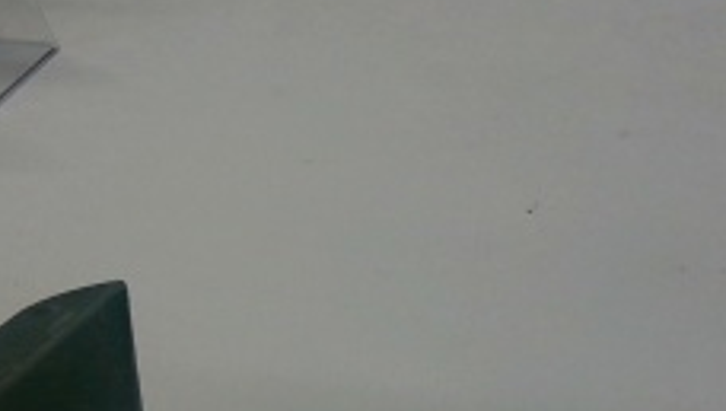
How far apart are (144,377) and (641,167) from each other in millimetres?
180

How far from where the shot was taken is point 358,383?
19.4cm

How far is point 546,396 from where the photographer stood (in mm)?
183

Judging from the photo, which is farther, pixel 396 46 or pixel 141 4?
pixel 141 4

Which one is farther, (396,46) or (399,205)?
(396,46)

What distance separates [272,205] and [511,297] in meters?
0.094

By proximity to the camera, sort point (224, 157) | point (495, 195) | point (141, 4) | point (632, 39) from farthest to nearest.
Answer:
1. point (141, 4)
2. point (632, 39)
3. point (224, 157)
4. point (495, 195)

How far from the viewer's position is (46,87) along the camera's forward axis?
33.2 cm

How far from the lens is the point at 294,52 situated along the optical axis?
327 millimetres

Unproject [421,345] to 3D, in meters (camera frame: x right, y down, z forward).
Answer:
(0.018, 0.041, 0.201)

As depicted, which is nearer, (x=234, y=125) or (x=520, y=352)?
(x=520, y=352)

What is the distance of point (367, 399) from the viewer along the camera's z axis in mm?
190

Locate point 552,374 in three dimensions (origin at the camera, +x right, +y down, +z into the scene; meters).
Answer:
(0.053, 0.047, 0.188)

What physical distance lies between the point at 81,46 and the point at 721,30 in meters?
0.300

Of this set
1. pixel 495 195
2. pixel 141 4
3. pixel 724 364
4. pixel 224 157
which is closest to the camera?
pixel 724 364

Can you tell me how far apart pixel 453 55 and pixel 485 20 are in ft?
0.102

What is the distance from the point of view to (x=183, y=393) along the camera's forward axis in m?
0.199

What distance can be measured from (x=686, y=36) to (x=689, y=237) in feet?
0.394

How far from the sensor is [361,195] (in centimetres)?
25.1

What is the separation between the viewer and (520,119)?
271 mm

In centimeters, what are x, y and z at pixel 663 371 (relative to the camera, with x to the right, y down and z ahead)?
(8.4, 4.6, 18.5)

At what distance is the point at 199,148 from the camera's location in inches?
11.17

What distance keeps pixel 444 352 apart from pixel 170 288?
9.3 centimetres
